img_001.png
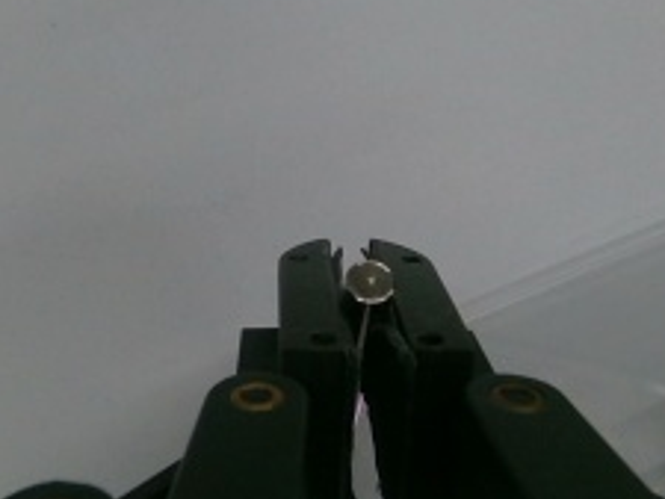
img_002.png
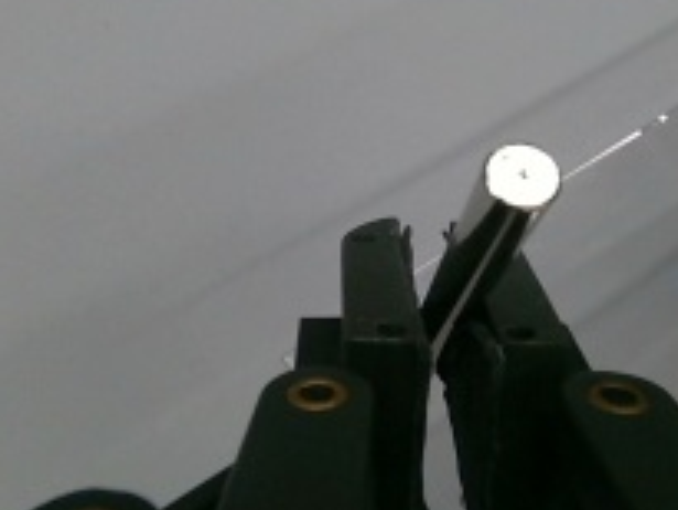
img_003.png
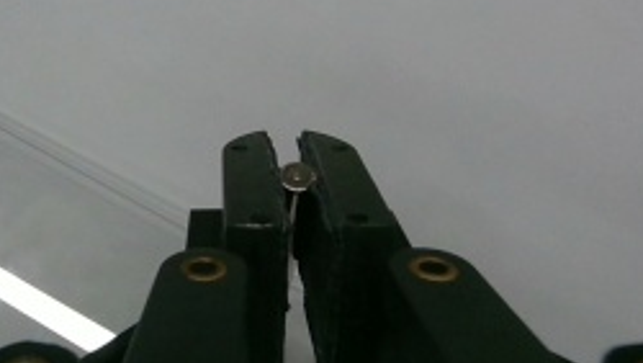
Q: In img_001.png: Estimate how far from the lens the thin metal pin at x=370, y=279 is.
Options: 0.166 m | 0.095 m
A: 0.095 m
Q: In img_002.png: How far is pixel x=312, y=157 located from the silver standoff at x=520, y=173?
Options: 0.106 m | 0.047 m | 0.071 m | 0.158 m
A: 0.158 m
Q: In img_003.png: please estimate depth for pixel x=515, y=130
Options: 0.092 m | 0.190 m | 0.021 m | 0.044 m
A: 0.190 m
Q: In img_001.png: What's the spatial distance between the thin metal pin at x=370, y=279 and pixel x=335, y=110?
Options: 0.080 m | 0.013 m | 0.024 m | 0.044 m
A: 0.080 m
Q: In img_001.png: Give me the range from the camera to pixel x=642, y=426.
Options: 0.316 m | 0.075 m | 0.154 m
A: 0.154 m
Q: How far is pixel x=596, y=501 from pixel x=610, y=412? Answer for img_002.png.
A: 0.009 m
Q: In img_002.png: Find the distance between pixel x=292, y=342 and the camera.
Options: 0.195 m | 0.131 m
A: 0.195 m
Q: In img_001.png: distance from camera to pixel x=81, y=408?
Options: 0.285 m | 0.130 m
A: 0.130 m
